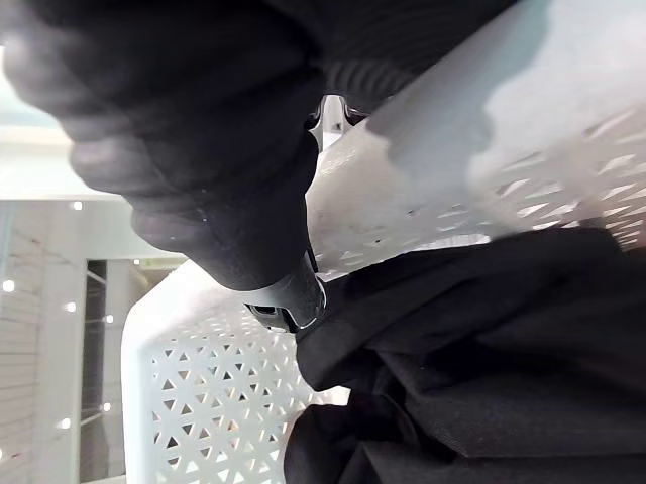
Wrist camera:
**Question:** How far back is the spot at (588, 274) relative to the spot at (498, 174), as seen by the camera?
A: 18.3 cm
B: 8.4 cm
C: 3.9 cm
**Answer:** C

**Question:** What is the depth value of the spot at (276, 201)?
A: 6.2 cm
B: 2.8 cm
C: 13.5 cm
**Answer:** A

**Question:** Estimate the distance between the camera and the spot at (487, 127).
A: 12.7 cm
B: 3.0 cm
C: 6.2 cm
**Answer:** C

